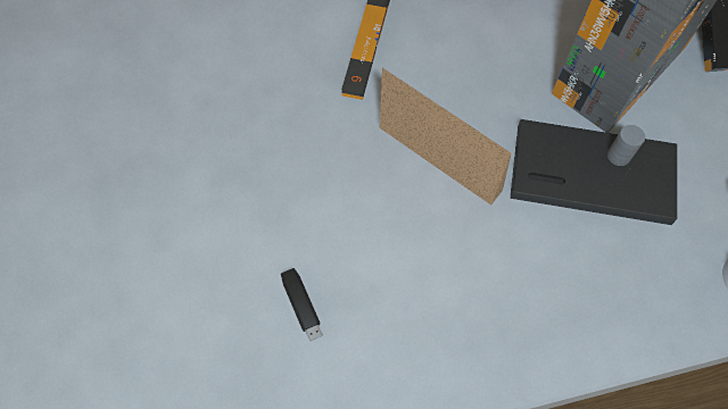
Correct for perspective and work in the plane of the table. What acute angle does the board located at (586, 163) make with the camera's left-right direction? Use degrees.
10 degrees
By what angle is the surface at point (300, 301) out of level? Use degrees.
0 degrees
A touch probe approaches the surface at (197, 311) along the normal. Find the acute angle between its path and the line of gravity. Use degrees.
0 degrees
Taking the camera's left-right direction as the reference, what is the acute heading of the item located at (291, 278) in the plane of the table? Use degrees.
66 degrees
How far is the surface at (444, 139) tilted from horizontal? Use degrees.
90 degrees
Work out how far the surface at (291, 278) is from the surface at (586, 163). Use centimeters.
19.7 centimetres
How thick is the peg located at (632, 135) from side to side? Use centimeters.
1.5 centimetres
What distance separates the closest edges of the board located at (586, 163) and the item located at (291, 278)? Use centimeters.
14.0 centimetres
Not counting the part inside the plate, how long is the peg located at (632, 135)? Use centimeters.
2.5 centimetres
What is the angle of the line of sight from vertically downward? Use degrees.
25 degrees
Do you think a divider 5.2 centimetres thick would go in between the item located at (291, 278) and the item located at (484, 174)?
yes
